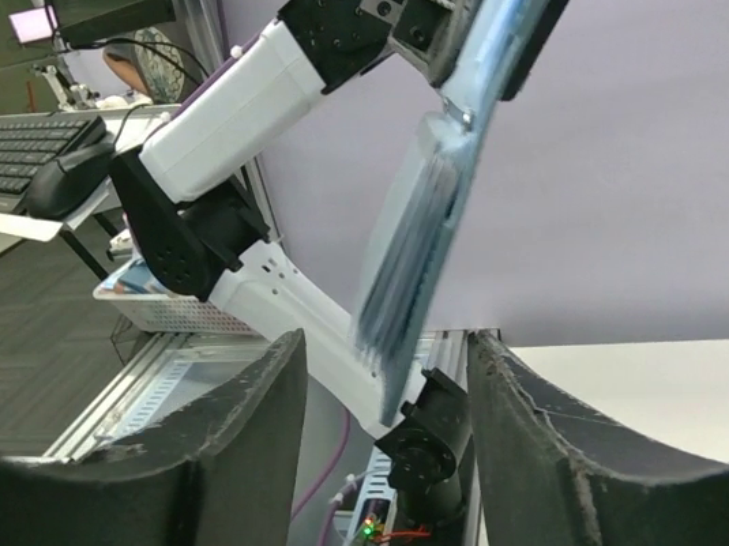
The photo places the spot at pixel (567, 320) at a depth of 793 millimeters.
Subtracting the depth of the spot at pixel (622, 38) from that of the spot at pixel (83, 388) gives 1819 millimeters.
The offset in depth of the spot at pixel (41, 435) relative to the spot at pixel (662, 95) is 1589 millimeters.
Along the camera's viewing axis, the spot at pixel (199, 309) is 968 millimeters out.
